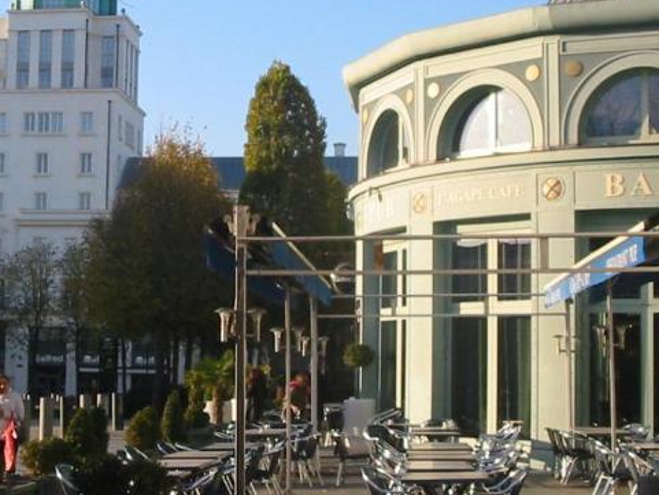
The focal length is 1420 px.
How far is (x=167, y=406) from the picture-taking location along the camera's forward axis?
2309cm

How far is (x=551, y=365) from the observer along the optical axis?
25.1 m

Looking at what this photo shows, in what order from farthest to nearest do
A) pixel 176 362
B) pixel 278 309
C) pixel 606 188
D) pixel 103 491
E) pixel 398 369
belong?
pixel 176 362, pixel 278 309, pixel 398 369, pixel 606 188, pixel 103 491

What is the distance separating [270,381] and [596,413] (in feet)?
38.7

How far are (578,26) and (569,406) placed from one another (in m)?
6.52

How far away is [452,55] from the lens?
2692 centimetres

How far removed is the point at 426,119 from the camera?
90.0 ft

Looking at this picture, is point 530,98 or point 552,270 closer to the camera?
point 552,270

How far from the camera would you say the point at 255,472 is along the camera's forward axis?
16.6 m

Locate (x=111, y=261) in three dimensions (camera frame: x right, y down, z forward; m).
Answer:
(-7.35, 0.47, 47.53)

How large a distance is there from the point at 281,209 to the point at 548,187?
29498 millimetres

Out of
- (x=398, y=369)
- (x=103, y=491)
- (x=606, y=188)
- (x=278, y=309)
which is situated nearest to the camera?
(x=103, y=491)

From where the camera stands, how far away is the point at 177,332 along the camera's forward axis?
158 feet

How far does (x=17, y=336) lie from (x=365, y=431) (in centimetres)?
5433

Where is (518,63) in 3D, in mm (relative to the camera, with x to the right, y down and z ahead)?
(3365, -3288, 25787)

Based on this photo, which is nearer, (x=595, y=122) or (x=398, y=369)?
(x=595, y=122)

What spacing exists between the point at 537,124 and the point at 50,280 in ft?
164

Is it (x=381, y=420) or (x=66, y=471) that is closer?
(x=66, y=471)

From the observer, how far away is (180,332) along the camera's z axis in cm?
4821

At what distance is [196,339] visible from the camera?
167 ft

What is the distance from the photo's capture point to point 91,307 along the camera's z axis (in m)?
48.1

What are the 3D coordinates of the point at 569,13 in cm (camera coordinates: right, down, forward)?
(411, -404, 2491)

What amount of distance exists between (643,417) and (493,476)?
418 inches
